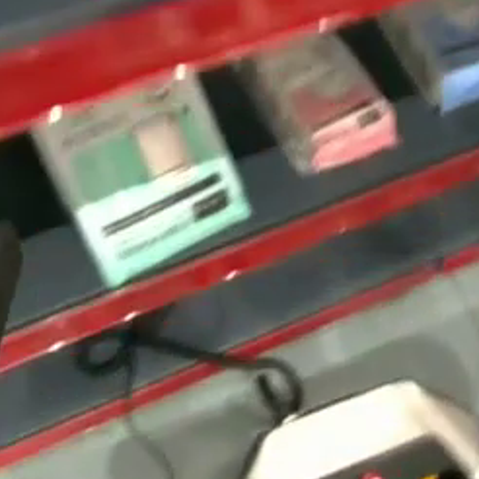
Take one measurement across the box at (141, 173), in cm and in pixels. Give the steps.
Physical size ~ 17.1 cm
Opposite edges: (70, 209), (218, 135)
Apparent size = sqrt((218 - 70)**2 + (209 - 135)**2) = 165 px
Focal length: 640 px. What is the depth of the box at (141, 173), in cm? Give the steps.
Distance = focal length * physical size / apparent size = 640 * 17.1 / 165 = 66.3 cm
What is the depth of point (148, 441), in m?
1.08
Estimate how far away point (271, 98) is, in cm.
73.2
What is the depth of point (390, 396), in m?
0.94
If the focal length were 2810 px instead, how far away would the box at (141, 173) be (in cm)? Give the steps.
Distance = focal length * physical size / apparent size = 2810 * 17.1 / 165 = 291.2 cm
